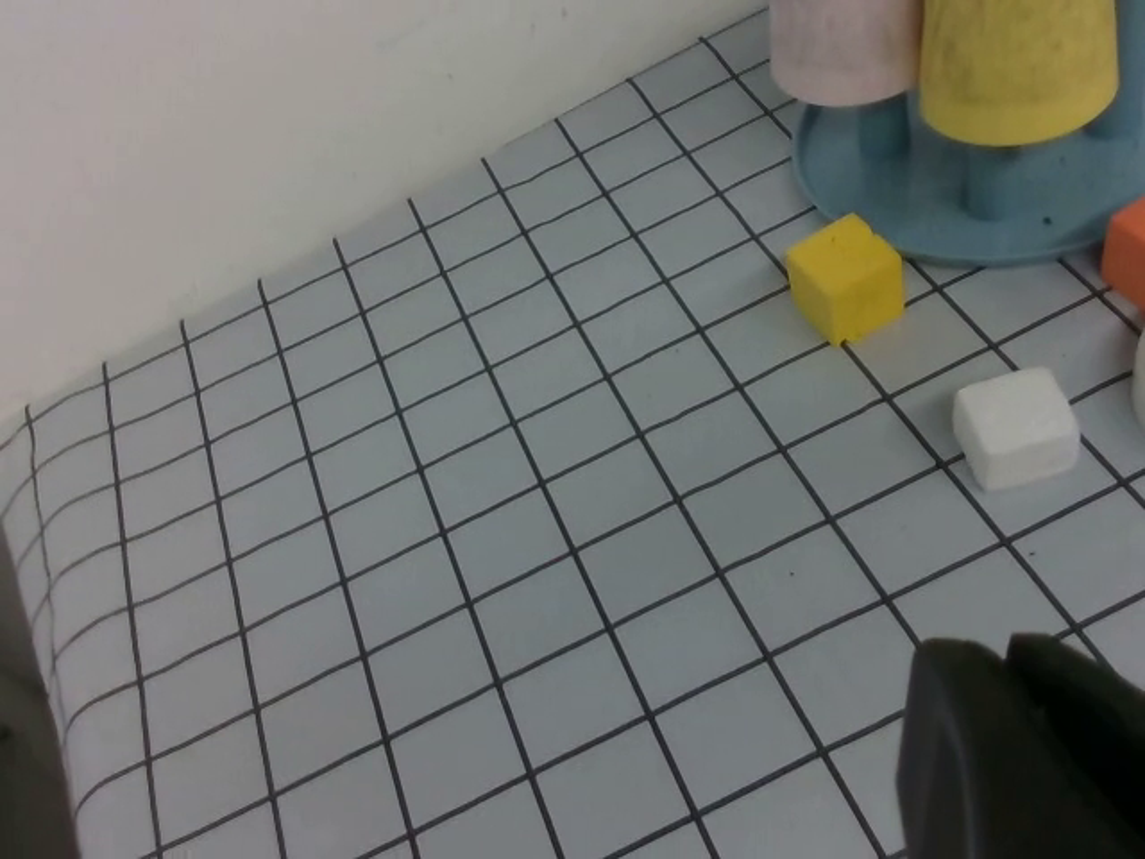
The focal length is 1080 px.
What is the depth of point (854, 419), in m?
0.457
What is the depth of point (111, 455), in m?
0.574
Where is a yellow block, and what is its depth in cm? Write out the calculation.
Pixel: (845, 272)
Edge pixels: (819, 230), (875, 328)
Size in the image = sqrt((875 - 819)^2 + (328 - 230)^2) = 113 px
Physical size ≈ 4.9 cm
Depth = focal length * physical size / size in the image = 1080 * 4.9 / 113 = 46.8 cm
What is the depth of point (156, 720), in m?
0.462
